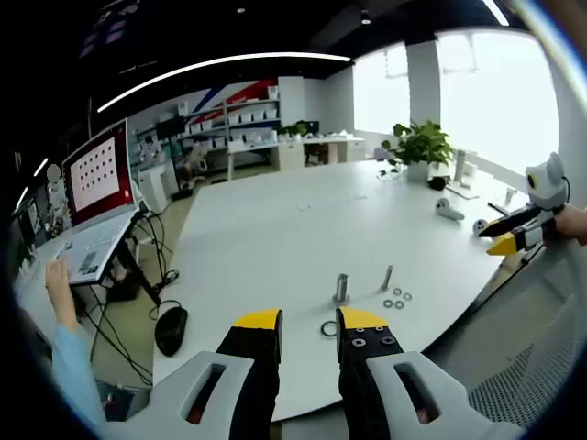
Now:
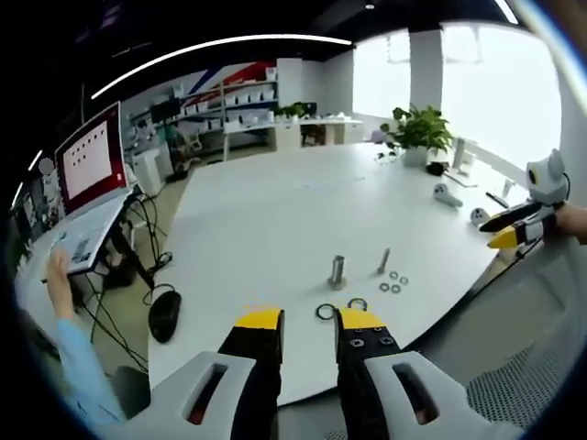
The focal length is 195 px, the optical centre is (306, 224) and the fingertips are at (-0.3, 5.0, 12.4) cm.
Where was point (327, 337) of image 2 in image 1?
[331, 351]
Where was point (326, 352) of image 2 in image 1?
[329, 365]
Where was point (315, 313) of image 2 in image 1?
[319, 330]
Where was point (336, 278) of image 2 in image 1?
[340, 295]
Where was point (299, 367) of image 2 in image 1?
[303, 379]
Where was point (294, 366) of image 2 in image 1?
[298, 378]
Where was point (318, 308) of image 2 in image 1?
[323, 325]
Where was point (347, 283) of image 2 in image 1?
[351, 301]
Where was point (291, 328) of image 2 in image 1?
[294, 342]
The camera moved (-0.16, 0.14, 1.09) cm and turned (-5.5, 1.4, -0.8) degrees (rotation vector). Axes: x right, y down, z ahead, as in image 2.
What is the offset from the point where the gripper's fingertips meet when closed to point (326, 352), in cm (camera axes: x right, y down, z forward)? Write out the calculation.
Match in image 1: (329, 365)
Lens distortion: too large to triangulate
Depth by eye: about 24.1 cm
Right of the camera: about 2.9 cm
Down from the camera: about 18.9 cm
Offset = (right, down, depth) - fingertips = (2.9, 18.9, 24.1) - (-0.3, 5.0, 12.4) = (3.2, 13.9, 11.7) cm
Would closing now pinch that exact spot? no
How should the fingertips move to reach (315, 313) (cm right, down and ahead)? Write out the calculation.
Match in image 1: (319, 330)
Lens distortion: too large to triangulate
Depth by eye: about 29.9 cm
Right of the camera: about 1.5 cm
Down from the camera: about 14.9 cm
Offset = (right, down, depth) - fingertips = (1.5, 14.9, 29.9) - (-0.3, 5.0, 12.4) = (1.8, 9.9, 17.5) cm
Would closing now pinch that exact spot? no
